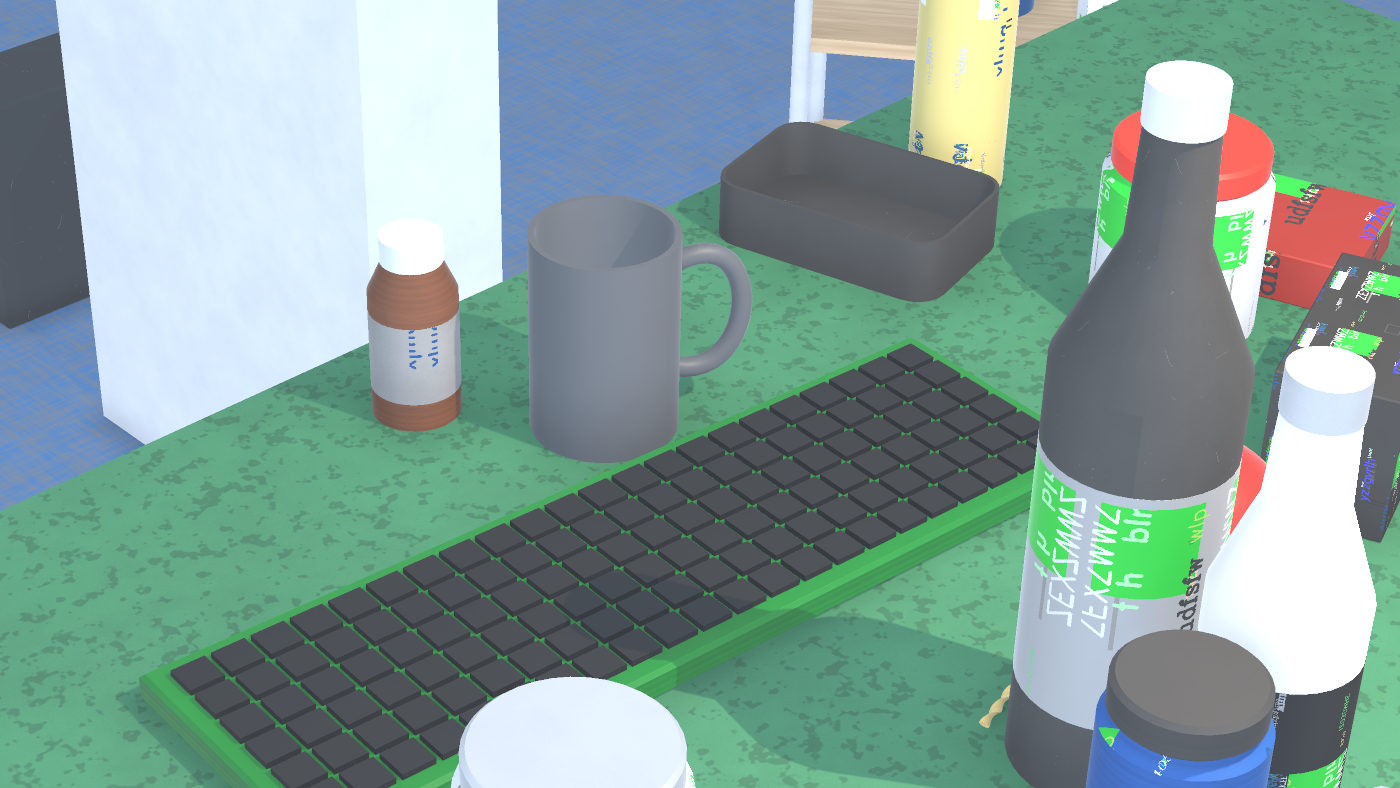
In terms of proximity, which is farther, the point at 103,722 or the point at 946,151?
the point at 946,151

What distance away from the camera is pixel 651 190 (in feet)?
10.408

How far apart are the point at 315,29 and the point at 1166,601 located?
1.340m

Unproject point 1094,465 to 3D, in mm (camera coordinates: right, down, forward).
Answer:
(144, 26, 976)

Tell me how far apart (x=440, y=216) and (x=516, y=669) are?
4.077 feet

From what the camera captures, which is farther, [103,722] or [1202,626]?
[103,722]

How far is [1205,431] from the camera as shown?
0.963 m

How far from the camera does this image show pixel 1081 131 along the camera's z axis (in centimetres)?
154.9

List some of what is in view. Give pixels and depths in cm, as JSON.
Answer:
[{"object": "bottle", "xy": [1304, 568], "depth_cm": 92.0}, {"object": "mug", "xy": [615, 325], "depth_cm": 121.2}]

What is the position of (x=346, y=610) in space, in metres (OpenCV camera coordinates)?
(-0.149, 0.091, 1.126)

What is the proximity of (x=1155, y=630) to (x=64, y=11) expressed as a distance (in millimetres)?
1713

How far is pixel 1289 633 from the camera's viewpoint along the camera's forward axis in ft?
3.038

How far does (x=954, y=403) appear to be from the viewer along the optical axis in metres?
1.271

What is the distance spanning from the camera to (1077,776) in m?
1.050

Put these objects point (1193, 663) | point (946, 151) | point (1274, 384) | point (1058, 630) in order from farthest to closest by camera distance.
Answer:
point (946, 151) > point (1274, 384) > point (1058, 630) > point (1193, 663)

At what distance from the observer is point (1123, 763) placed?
2.965 feet

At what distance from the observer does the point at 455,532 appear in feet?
3.947

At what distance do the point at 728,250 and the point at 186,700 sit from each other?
0.337 meters
